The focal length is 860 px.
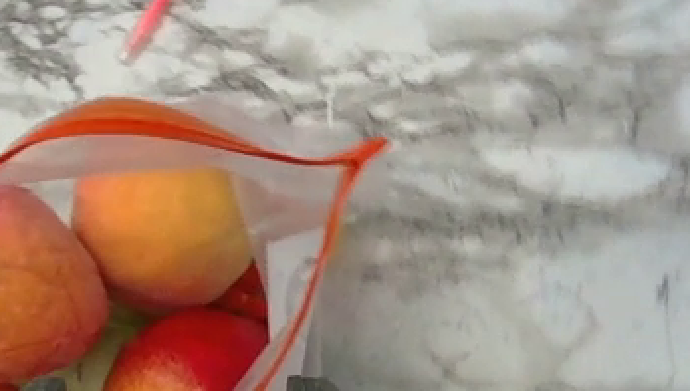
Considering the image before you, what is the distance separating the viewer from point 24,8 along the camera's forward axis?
55.1cm

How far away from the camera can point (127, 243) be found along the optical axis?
11.35 inches

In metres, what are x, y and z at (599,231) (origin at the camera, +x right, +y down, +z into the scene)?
(0.103, 0.016, 0.374)

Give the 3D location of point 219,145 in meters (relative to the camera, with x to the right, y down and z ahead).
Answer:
(-0.045, -0.017, 0.304)

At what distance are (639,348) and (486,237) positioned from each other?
78mm

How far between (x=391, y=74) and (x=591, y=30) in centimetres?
9.2

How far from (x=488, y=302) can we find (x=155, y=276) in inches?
5.97

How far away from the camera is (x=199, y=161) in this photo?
29.8 centimetres

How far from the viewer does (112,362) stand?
30.2cm

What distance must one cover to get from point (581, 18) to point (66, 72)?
0.955ft

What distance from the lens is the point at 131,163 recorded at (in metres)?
0.291

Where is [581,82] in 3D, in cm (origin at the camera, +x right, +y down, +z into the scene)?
(10.2, -4.9, 40.6)

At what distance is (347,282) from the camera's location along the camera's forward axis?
400mm

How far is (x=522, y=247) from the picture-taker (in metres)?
0.382

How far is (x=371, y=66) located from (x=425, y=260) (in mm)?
109

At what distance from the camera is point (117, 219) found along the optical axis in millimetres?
288

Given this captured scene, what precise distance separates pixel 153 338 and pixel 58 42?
0.977 feet

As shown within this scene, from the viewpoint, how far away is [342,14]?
0.465m
